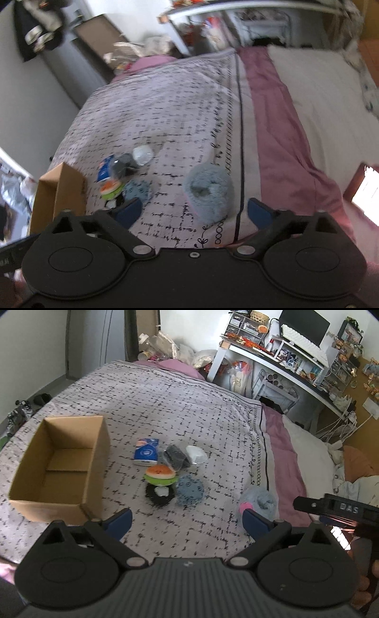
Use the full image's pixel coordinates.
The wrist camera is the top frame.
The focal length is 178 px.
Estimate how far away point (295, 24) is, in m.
0.72
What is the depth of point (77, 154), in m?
0.51
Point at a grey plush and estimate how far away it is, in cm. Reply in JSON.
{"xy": [208, 190], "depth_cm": 25.3}
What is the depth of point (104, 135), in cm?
50.7
